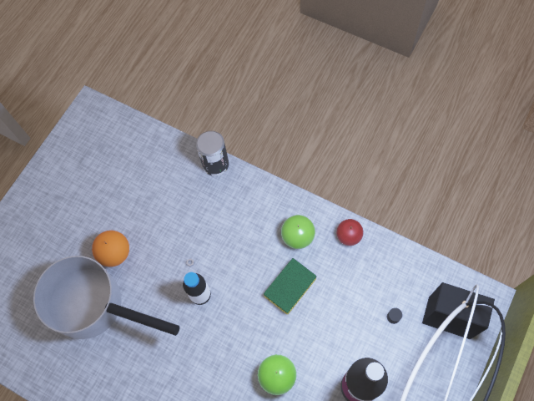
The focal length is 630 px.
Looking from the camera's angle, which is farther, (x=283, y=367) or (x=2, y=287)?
(x=2, y=287)

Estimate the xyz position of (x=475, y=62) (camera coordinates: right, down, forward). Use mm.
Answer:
(821, -544, 2491)

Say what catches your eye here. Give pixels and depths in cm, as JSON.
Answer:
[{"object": "can", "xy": [213, 153], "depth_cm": 144.6}, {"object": "sponge", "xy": [289, 286], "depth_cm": 142.5}]

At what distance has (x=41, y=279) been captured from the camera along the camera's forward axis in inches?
54.53

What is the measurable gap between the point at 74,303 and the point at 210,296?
0.31 meters

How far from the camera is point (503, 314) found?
4.621 feet

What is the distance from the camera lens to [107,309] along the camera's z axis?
4.437 ft

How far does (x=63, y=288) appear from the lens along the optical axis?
1465 mm

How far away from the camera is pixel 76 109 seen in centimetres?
164.3

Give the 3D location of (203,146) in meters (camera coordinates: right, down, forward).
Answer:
(-0.147, -0.124, 1.453)

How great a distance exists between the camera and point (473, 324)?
1271 millimetres

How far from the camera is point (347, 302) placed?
1.43m

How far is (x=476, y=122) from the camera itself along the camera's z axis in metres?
2.40

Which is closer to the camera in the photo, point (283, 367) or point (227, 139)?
point (283, 367)

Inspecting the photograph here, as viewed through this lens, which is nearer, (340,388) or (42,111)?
(340,388)

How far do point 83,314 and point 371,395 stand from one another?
67.9 cm

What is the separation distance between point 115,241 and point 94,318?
0.597ft

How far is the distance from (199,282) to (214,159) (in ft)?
0.98
